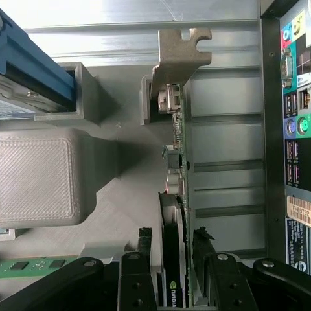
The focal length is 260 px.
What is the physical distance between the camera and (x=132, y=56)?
21.6 centimetres

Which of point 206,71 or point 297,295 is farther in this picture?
point 206,71

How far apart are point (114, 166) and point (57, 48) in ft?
0.37

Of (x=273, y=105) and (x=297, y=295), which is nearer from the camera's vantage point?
(x=297, y=295)

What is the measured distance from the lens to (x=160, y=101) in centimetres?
15.6

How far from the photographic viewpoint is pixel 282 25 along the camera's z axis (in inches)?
7.66

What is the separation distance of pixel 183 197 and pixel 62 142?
0.08 metres

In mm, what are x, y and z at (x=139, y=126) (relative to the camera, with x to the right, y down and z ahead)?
(-13, -24, 213)

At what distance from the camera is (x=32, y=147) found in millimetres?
72

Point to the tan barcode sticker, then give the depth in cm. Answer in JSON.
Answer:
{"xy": [302, 212], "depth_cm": 18.0}

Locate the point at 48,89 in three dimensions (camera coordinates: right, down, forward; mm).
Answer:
(-56, -35, 135)

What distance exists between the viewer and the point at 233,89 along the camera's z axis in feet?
0.71

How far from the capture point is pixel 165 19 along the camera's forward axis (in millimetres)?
215

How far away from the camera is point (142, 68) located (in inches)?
8.35

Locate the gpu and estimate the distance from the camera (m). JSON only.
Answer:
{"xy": [172, 246], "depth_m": 0.138}

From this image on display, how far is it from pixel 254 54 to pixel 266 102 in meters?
0.05

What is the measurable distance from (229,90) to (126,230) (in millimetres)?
149

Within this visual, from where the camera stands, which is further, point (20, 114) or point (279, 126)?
point (279, 126)

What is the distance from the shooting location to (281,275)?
0.09 meters
